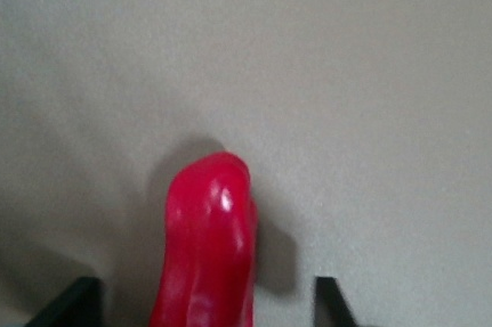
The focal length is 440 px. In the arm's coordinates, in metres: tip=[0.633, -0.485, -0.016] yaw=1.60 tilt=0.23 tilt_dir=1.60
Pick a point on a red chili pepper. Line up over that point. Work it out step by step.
Red chili pepper: pixel (202, 285)
Going straight down, the gripper lands at: (207, 308)
Error right in the picture: about -0.006 m
Error up in the picture: about 0.024 m
Picture right, in the arm's axes = (cos(yaw), sin(yaw)) = (cos(1.60), sin(1.60)) = (-0.029, 1.000)
Picture up, in the arm's axes = (-sin(yaw), cos(yaw)) = (-1.000, -0.029)
Move = error right * picture right + error up * picture up = -0.006 * (-0.029, 1.000) + 0.024 * (-1.000, -0.029) = (-0.024, -0.007) m
Target = tip + move = (0.633, -0.485) + (-0.024, -0.007) = (0.609, -0.492) m
Distance to move = sqrt((-0.024)^2 + (-0.007)^2) = 0.025 m
Already lined up (within 0.02 m)? 0.025 >= 0.02, so no
